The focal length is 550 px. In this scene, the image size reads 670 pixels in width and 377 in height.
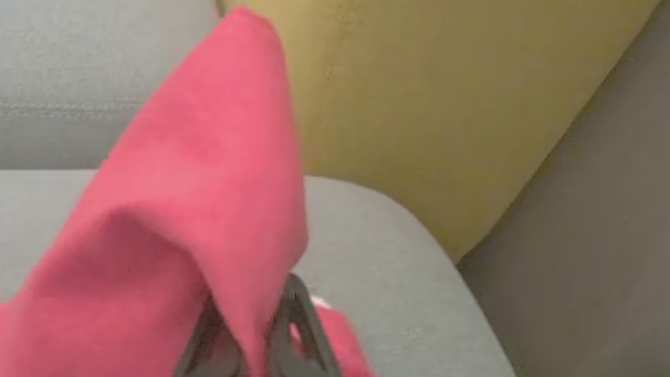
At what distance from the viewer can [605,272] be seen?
0.598 m

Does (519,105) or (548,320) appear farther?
(548,320)

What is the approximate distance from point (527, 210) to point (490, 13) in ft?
0.973

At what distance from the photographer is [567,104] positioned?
555 mm

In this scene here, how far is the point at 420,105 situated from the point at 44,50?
333mm

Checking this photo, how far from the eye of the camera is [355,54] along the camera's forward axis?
46.0 cm

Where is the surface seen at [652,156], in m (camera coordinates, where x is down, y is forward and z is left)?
(-0.027, 0.545, -0.287)

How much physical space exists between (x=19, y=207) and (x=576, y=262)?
554mm

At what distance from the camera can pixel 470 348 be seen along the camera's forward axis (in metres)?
0.330

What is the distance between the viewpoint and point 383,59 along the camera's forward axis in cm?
46.2

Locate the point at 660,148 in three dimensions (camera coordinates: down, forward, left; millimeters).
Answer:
(-33, 538, -289)

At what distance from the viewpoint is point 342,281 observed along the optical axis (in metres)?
0.343

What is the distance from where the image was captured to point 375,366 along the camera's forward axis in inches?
11.71

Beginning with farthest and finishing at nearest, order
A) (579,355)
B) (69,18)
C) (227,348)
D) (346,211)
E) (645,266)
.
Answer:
(579,355)
(645,266)
(69,18)
(346,211)
(227,348)

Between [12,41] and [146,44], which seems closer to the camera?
[12,41]

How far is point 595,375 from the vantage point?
659 mm

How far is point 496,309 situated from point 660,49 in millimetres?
349

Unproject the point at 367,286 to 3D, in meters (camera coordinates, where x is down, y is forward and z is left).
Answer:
(0.063, 0.347, -0.020)

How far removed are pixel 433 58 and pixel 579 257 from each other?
29.7cm

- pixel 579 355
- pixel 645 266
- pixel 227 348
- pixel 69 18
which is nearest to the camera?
pixel 227 348

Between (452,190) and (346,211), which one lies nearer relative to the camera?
(346,211)

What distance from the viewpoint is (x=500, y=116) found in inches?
21.32

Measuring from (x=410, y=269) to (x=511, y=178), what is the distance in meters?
0.289
